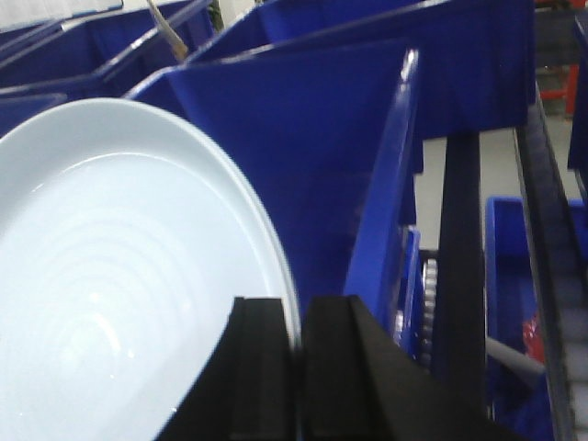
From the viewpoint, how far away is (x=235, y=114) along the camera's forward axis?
627 millimetres

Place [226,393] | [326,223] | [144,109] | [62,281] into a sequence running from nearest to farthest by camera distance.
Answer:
[226,393] → [144,109] → [62,281] → [326,223]

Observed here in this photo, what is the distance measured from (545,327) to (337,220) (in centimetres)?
24.3

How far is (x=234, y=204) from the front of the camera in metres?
0.149

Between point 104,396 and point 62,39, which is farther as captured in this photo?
point 62,39

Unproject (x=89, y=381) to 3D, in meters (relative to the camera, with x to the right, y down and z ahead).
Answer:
(-0.070, 0.061, 0.160)

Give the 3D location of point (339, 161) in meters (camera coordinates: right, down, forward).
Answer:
(0.065, -0.061, 0.624)

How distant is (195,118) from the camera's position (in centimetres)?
65.1

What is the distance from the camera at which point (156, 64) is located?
82.1cm

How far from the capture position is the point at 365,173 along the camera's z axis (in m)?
0.620

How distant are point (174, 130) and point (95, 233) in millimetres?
55

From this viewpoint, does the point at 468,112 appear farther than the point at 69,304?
Yes

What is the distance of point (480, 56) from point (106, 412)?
1.743 ft

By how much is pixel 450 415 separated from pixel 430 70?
54.3cm

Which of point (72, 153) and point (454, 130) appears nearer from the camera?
point (72, 153)

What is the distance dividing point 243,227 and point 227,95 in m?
0.495

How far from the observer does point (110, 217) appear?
6.69 inches

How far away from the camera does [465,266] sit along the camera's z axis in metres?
0.421

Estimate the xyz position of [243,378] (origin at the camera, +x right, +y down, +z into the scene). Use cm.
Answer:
(-0.9, 3.2, 8.5)

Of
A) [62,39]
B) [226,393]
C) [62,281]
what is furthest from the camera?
[62,39]

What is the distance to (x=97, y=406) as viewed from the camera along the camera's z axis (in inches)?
6.14

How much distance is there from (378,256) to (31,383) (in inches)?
6.31

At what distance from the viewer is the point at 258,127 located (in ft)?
2.060
